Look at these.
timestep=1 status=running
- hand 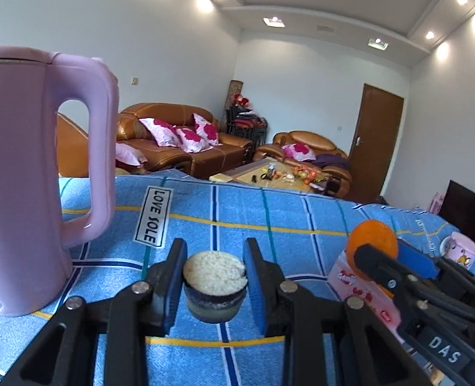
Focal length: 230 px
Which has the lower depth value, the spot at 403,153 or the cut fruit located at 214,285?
The cut fruit located at 214,285
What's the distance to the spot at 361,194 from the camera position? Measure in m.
3.81 metres
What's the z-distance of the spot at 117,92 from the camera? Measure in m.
0.14 metres
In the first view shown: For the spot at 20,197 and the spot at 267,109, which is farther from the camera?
The spot at 267,109
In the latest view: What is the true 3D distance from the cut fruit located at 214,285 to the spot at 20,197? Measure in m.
0.15 metres
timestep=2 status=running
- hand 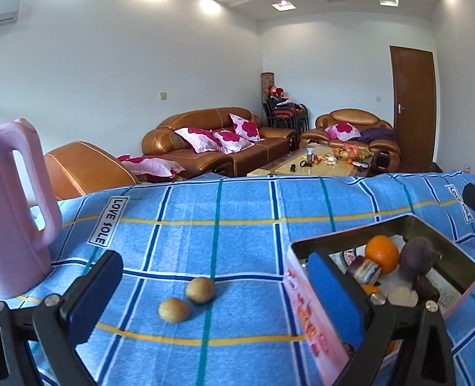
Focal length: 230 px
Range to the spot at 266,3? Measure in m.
2.87 metres
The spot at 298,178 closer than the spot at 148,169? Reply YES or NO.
YES
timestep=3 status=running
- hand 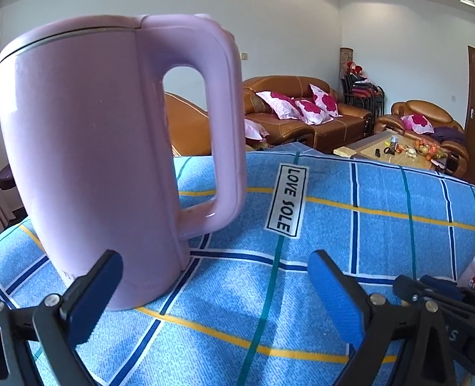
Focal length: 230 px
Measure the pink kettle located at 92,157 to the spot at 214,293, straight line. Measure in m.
0.14 metres
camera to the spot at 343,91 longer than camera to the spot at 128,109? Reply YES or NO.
YES
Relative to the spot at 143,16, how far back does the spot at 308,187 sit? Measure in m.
0.15 metres
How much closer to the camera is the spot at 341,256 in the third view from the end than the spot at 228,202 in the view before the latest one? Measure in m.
0.05 metres
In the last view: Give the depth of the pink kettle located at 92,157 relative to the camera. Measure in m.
0.10 metres
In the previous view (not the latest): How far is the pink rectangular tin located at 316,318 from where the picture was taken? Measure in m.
0.14 metres
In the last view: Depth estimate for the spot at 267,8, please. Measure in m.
2.13 metres
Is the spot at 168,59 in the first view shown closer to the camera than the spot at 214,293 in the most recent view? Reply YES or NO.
NO
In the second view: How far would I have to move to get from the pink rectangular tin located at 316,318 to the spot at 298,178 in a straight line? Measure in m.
0.23 metres
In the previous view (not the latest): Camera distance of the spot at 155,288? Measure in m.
0.21 metres
